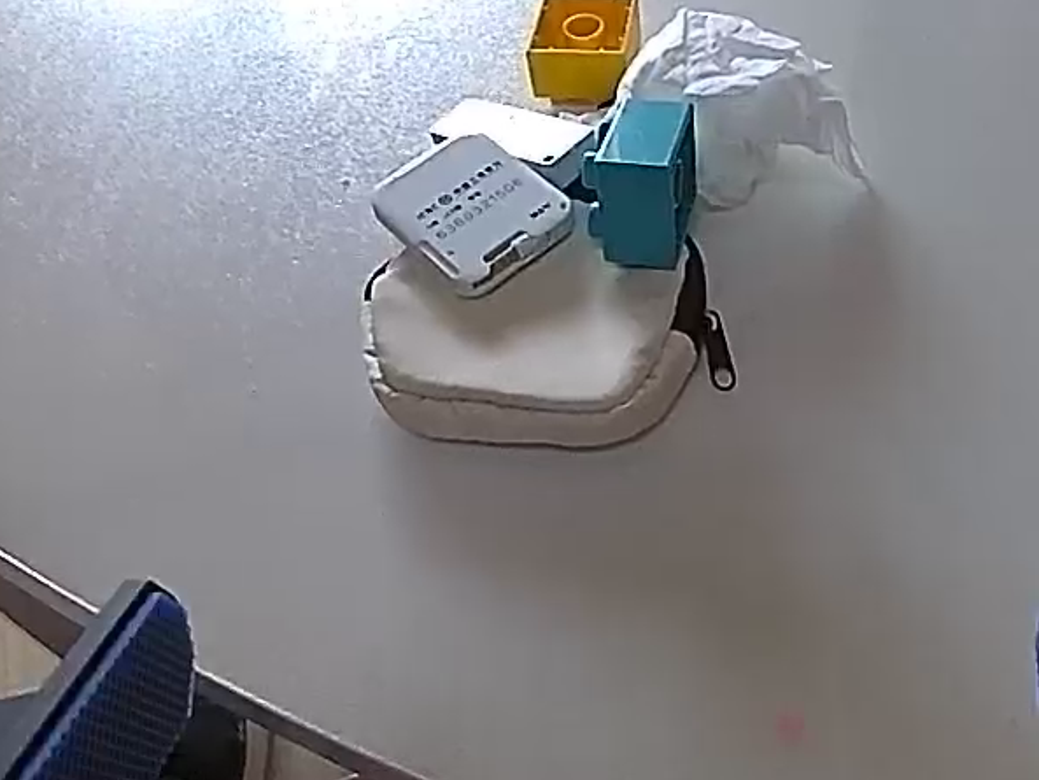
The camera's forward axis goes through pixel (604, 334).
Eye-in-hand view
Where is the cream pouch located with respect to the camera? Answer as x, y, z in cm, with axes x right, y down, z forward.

[-0.6, 1.3, 26.4]

